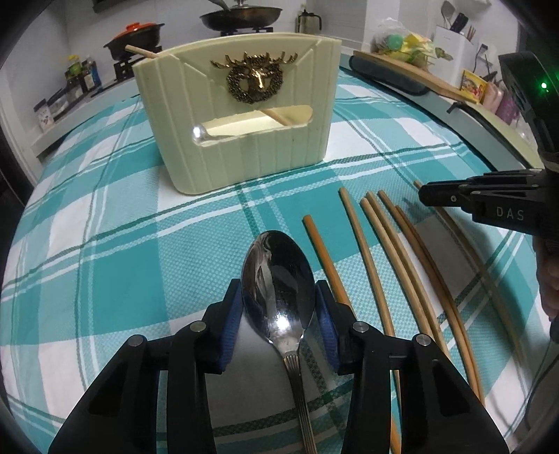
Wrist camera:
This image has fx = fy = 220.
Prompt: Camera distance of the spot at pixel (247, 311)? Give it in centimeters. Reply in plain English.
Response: Seen from the camera, the spot at pixel (247, 311) lies at a depth of 10.6 centimeters.

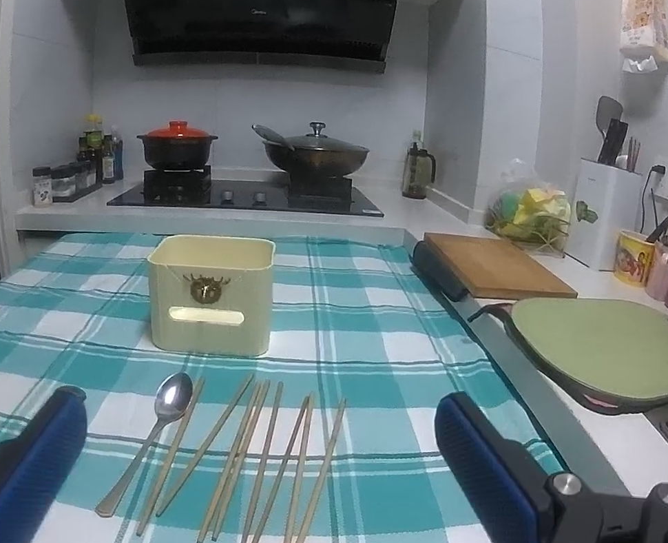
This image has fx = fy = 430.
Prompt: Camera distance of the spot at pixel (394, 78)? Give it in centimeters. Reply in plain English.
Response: Seen from the camera, the spot at pixel (394, 78) lies at a depth of 145.1 centimeters.

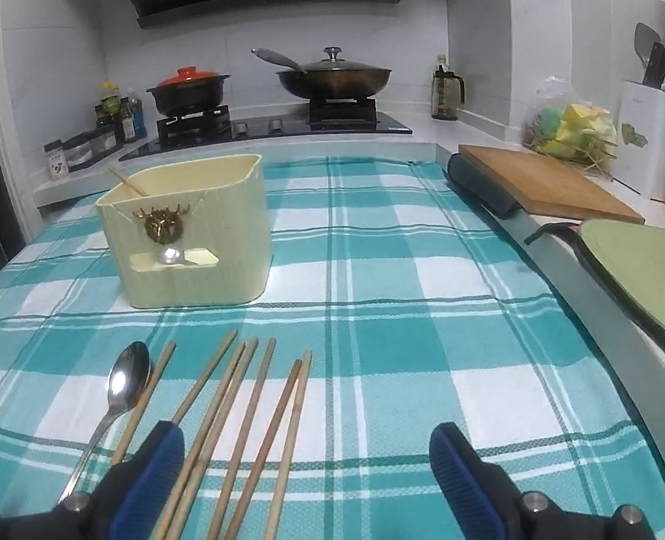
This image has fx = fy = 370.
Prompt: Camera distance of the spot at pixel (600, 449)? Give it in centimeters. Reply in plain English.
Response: Seen from the camera, the spot at pixel (600, 449) lies at a depth of 19.8 centimeters.

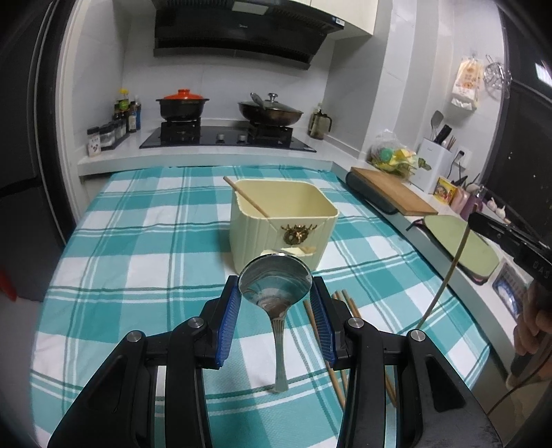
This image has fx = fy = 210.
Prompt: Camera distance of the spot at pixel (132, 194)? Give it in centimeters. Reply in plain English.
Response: Seen from the camera, the spot at pixel (132, 194) lies at a depth of 49.5 centimeters.

